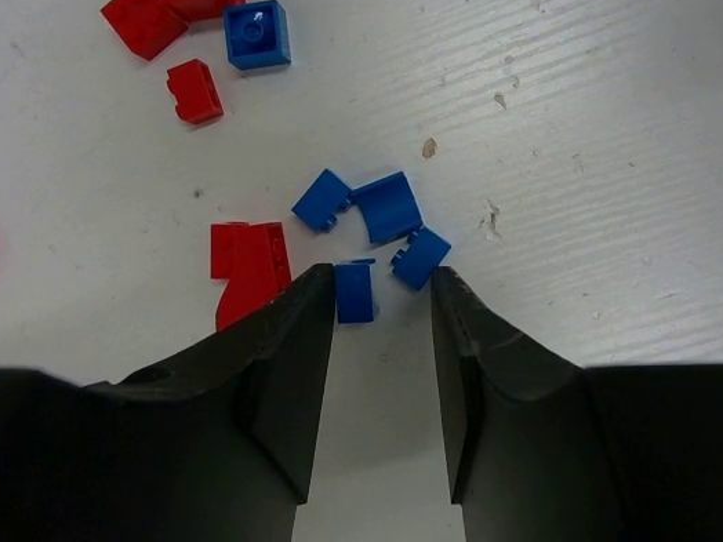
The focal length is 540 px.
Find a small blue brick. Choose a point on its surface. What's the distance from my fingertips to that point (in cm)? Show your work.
Where the fingertips would meet: pixel (389, 277), depth ≈ 14.9 cm
Small blue brick: pixel (255, 25), depth ≈ 15.0 cm
Ahead = object depth - fingertip depth = 15.0 - 14.9 = 0.1 cm
Right of the fingertips ≈ -3.7 cm
Down from the fingertips ≈ -7.0 cm
Straight-line distance = √(ahead² + right² + down²) = √(0.1² + (-3.7)² + (-7.0)²) = 7.9 cm
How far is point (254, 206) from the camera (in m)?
0.160
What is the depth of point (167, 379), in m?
0.071
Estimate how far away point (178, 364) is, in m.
0.080
